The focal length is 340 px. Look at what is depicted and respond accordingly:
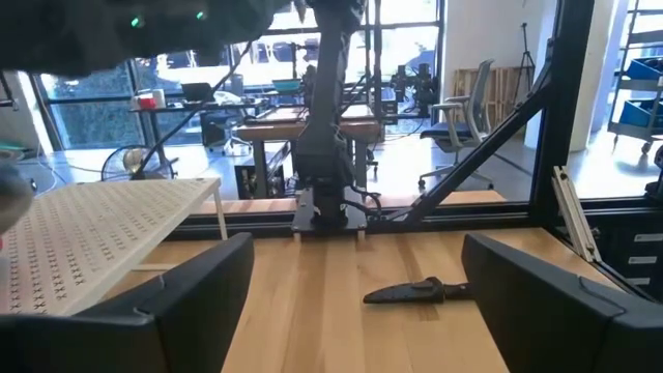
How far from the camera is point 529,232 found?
0.550 metres

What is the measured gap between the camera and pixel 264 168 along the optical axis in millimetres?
1925

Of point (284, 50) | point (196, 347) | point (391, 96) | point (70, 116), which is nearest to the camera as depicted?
point (196, 347)

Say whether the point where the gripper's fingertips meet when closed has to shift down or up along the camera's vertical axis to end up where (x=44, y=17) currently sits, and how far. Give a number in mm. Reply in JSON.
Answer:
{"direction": "up", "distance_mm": 120}

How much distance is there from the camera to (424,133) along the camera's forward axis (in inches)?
131.27

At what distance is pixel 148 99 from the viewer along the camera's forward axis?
3.816 meters

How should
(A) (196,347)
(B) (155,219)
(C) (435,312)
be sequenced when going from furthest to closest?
(C) (435,312)
(B) (155,219)
(A) (196,347)

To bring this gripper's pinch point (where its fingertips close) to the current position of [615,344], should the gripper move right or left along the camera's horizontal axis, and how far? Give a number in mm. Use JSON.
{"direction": "right", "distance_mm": 38}

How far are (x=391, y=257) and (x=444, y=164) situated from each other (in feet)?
9.790

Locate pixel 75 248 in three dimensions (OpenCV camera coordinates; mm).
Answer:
(-219, 49, 281)

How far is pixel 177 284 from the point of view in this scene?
68 millimetres

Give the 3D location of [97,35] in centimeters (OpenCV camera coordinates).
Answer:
(-14.8, -9.7, 20.8)

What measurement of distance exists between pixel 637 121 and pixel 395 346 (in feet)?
15.143

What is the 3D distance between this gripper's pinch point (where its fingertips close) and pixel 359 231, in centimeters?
45.1

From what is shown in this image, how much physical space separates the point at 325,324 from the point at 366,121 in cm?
155.1

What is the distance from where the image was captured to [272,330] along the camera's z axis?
371 millimetres

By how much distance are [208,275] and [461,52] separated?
14.063ft

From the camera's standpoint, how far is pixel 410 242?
53.8 centimetres

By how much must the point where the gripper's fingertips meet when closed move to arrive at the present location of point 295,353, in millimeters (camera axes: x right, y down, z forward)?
(-48, 146, 228)

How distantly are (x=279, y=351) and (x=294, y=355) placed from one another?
0.017m

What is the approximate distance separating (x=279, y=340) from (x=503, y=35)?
432.1 centimetres

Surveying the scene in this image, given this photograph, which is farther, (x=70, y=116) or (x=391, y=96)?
(x=70, y=116)

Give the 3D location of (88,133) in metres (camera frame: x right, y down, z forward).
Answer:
(-3.034, -0.701, 4.111)

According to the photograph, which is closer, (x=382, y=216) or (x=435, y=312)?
(x=435, y=312)

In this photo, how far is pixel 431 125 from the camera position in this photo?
3364mm

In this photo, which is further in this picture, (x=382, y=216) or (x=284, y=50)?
(x=284, y=50)

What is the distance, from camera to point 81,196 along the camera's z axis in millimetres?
414
